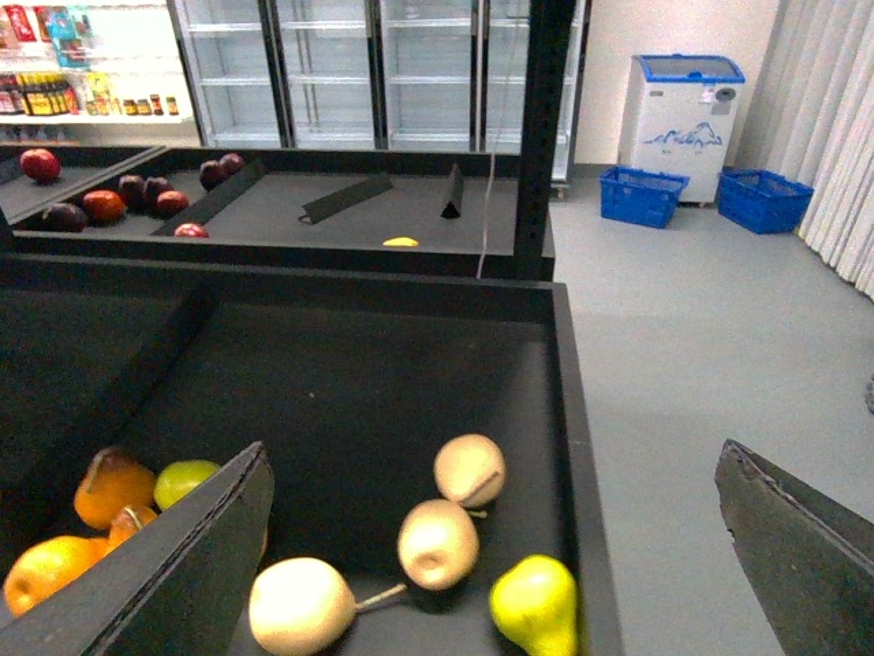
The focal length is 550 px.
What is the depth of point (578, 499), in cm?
53.8
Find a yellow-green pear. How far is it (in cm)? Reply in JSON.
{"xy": [536, 602], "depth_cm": 43.5}
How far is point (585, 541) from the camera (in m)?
0.490
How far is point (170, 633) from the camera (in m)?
0.071
